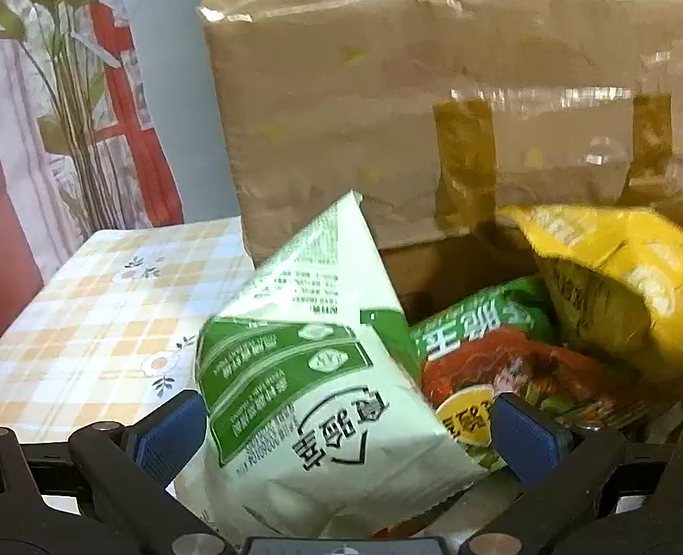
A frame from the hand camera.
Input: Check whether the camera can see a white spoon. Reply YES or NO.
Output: NO.
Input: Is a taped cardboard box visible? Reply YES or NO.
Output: YES.
